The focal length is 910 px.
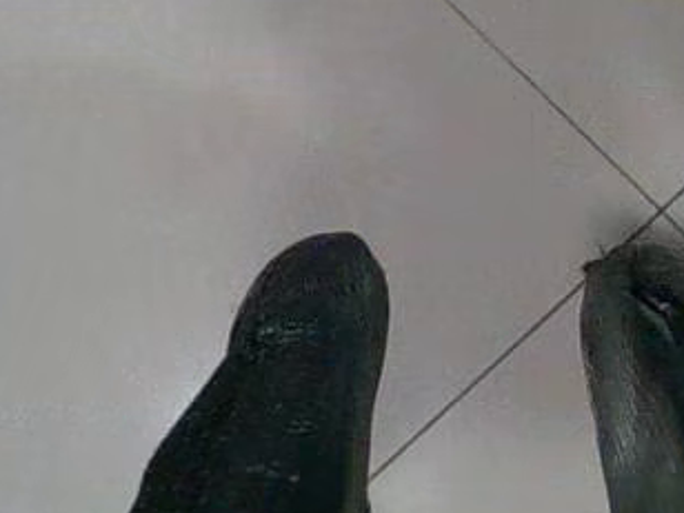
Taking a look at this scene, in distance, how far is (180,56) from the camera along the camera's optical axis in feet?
2.50

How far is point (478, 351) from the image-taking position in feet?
2.29

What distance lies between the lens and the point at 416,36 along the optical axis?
2.547 ft

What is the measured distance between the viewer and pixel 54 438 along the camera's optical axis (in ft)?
2.21

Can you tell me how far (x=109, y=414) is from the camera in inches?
26.76

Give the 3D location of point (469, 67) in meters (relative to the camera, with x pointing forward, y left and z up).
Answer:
(0.769, -0.111, 0.162)

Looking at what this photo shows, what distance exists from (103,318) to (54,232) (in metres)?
0.08

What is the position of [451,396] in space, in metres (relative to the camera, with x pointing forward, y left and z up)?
(0.686, -0.084, -0.105)

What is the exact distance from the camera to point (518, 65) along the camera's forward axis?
772mm

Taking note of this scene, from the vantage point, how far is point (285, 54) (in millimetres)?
766

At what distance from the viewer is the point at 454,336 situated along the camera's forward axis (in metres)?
0.70

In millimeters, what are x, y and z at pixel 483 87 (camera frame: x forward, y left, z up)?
(764, -121, 144)

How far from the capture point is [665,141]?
2.489 ft

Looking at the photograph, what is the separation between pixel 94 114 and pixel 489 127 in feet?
1.05
